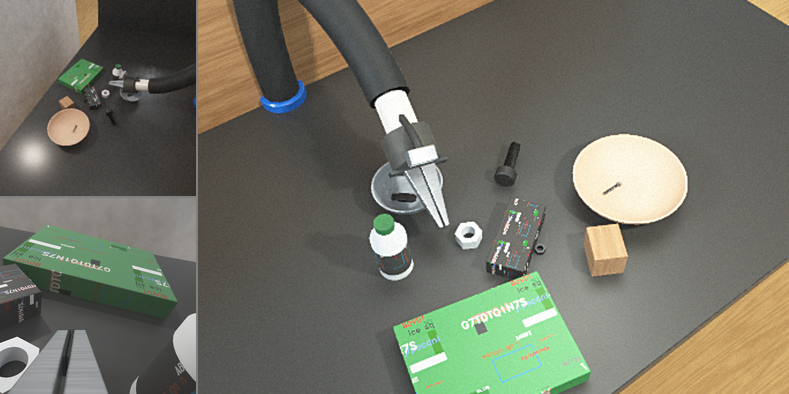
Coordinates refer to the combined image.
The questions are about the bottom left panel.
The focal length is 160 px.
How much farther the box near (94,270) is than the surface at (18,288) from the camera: 70 mm.
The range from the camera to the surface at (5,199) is 519 mm.
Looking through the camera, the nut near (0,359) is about 127 mm away.
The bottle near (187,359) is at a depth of 88 mm.
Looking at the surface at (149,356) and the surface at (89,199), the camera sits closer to the surface at (149,356).
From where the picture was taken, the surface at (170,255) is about 743 mm away.
